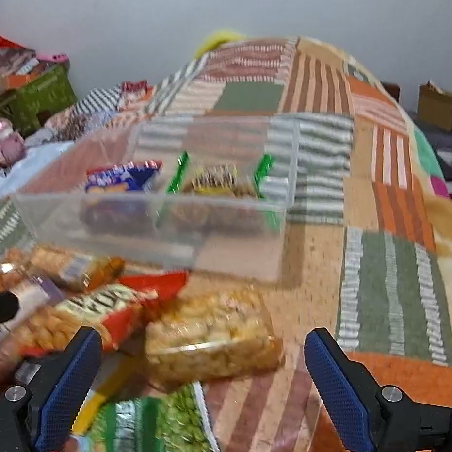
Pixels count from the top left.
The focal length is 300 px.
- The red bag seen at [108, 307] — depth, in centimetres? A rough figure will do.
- 17 centimetres.
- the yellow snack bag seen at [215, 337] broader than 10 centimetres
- No.
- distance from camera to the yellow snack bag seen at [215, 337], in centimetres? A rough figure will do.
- 16 centimetres.
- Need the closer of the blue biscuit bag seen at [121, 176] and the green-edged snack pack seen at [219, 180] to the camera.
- The green-edged snack pack.
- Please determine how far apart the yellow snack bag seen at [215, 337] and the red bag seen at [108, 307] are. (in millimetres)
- 63 millimetres.
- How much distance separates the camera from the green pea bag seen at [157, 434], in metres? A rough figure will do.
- 0.14 metres.
